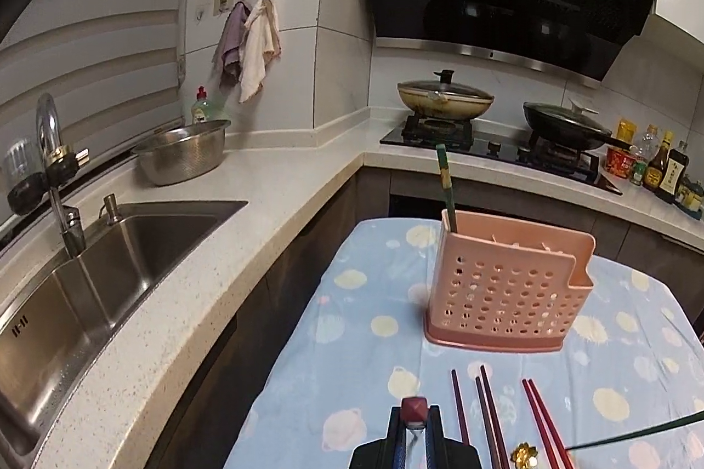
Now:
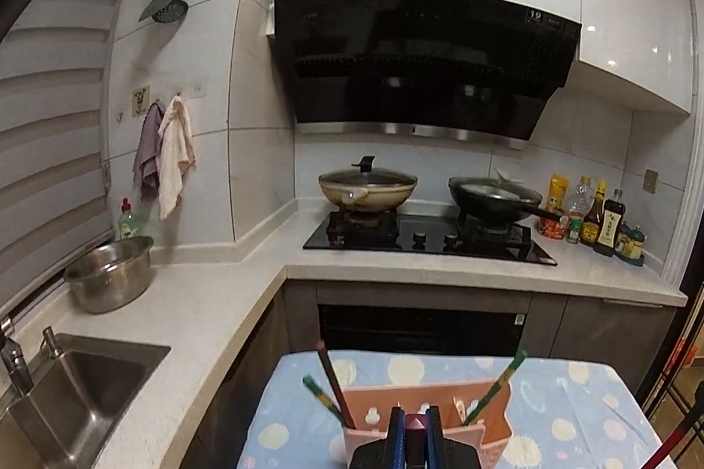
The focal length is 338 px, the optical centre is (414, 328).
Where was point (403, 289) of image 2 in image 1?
[476, 188]
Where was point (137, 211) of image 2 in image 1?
[213, 98]
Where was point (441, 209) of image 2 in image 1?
[512, 132]
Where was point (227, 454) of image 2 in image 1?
[288, 312]
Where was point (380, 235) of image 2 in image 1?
[455, 142]
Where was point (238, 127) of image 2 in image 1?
[326, 27]
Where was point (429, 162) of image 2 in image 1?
[503, 85]
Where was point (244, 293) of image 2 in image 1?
[324, 168]
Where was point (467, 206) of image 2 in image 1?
[540, 128]
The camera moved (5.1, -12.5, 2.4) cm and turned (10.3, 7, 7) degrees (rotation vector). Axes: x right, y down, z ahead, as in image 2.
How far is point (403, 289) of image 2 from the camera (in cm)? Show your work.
Same point in image 1: (476, 188)
Lens distortion: too large to triangulate
Estimated depth ≈ 87.7 cm
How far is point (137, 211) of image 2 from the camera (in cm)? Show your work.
Same point in image 1: (213, 98)
Lens distortion: too large to triangulate
Estimated depth ≈ 66.5 cm
